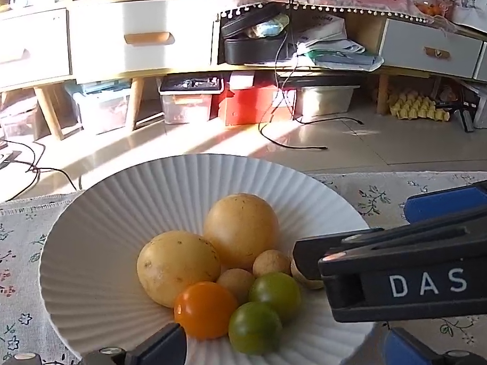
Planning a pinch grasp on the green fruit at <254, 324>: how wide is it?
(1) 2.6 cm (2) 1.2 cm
1
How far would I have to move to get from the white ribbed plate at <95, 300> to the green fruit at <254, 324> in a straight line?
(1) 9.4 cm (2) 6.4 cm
1
